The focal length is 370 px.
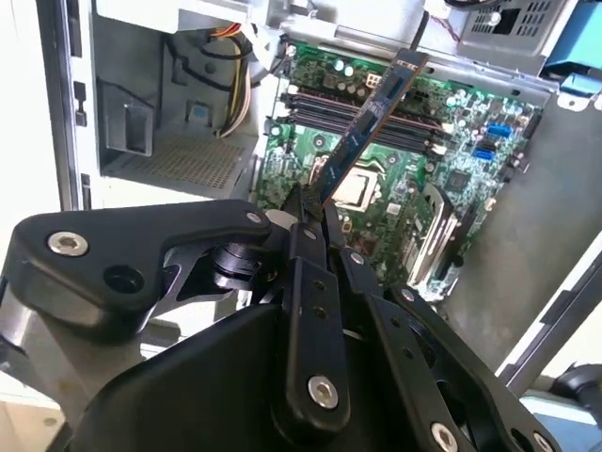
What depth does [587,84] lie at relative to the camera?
19.5 cm

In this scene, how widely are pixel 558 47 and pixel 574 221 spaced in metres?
0.145

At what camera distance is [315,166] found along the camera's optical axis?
371 mm

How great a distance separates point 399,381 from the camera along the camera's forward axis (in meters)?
0.072

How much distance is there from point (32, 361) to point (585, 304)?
310mm

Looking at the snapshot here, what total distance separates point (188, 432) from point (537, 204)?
0.361 m

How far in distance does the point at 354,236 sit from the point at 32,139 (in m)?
0.303

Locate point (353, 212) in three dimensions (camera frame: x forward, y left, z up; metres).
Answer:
(0.401, -0.057, 0.014)

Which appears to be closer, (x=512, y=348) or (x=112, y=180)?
(x=112, y=180)

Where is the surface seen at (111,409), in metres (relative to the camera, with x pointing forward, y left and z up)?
(0.051, 0.026, -0.026)

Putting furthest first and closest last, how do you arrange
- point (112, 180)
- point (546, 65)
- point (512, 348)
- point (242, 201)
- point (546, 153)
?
point (546, 153) → point (512, 348) → point (112, 180) → point (546, 65) → point (242, 201)

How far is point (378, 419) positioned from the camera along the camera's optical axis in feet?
0.230

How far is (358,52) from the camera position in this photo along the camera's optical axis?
333 millimetres

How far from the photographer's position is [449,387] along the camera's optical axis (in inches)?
3.61

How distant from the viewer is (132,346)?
2.64 inches

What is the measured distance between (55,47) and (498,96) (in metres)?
0.344

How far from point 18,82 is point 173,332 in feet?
0.644

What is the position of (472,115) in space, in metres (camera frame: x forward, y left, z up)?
(0.347, -0.162, 0.103)

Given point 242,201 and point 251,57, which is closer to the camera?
point 242,201

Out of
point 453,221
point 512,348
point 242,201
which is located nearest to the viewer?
point 242,201

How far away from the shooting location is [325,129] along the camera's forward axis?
353mm

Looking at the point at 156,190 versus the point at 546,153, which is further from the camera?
the point at 546,153

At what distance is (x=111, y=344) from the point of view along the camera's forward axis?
65mm
